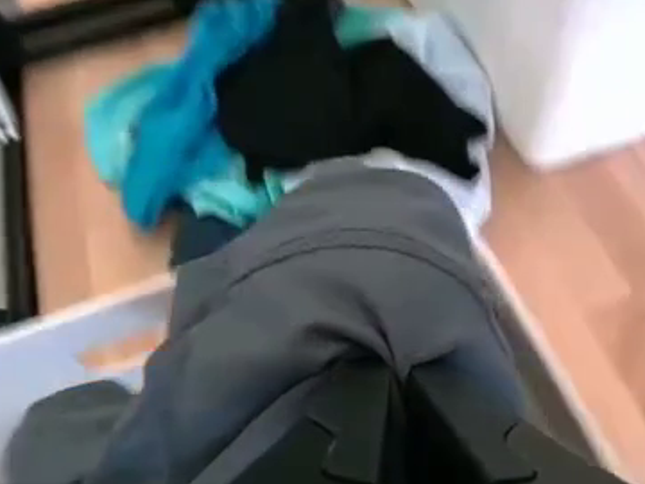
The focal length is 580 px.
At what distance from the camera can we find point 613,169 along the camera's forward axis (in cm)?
54.0

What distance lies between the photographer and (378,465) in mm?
61

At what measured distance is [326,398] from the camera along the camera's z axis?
0.254ft

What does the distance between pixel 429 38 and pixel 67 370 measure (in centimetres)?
41.6

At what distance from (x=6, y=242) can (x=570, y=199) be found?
53.0 centimetres

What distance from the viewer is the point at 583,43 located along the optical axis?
39.6cm

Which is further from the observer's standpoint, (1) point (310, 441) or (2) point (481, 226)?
(2) point (481, 226)

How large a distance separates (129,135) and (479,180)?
13.16 inches

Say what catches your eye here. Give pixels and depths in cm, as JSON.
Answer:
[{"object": "grey garment", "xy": [325, 291], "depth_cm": 10.0}]

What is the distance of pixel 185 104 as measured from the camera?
531mm

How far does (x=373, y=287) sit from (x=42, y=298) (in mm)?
501

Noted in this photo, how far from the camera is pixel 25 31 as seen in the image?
2.302ft

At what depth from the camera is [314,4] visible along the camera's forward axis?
0.548m

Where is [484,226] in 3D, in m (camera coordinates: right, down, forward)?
(0.147, -0.013, 0.524)

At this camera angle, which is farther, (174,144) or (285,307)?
(174,144)

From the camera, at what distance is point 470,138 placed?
510mm

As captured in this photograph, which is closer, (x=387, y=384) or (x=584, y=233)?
(x=387, y=384)

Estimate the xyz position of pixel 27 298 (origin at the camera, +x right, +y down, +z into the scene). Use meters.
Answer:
(-0.263, 0.051, 0.522)
